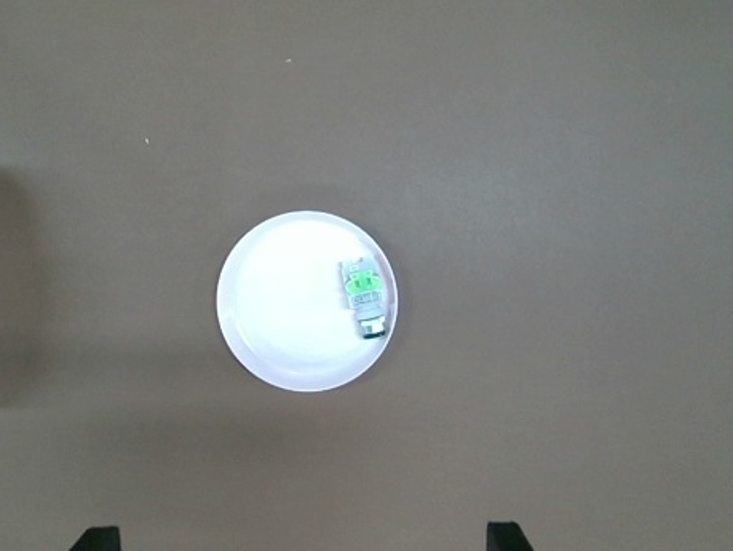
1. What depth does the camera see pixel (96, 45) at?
Roughly 63.5 cm.
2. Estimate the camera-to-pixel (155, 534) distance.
The camera is 64.8 cm from pixel (155, 534).
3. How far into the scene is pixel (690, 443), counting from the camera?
Maybe 66.0 cm.
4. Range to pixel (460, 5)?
Around 64.5 cm.
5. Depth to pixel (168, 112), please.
Estimated at 63.9 cm.
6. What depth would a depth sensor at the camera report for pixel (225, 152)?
The depth is 64.1 cm.
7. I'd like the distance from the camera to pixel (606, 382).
65.7 cm, roughly.
